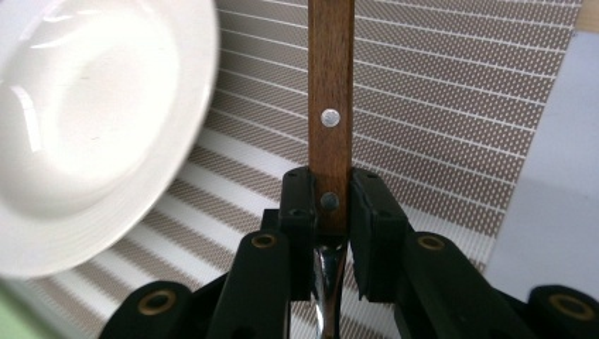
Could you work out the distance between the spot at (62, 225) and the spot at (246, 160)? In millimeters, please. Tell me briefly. About 110 mm apart.
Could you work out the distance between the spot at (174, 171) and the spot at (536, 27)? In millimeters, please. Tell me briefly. About 187 mm apart.
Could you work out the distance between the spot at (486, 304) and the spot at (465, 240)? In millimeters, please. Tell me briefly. About 95 mm apart.
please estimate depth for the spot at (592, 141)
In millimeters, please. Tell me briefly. Roughly 129 mm from the viewpoint.
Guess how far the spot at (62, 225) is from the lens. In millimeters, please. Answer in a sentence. It's 172 mm away.
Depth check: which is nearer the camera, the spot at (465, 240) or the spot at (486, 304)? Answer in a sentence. The spot at (486, 304) is closer to the camera.
